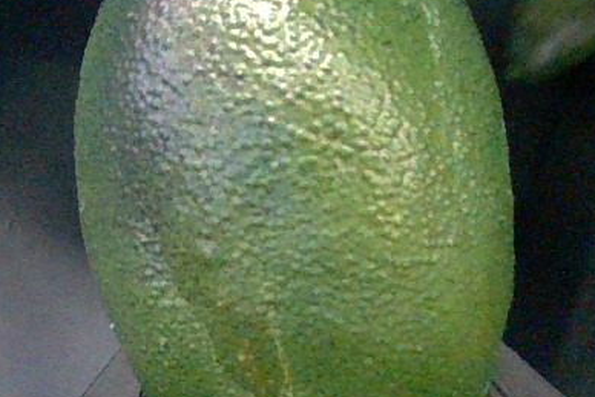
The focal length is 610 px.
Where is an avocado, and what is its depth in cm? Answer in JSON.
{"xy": [298, 190], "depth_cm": 6.0}
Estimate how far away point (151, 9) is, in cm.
6.5
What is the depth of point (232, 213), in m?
0.061
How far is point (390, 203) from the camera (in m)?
0.060
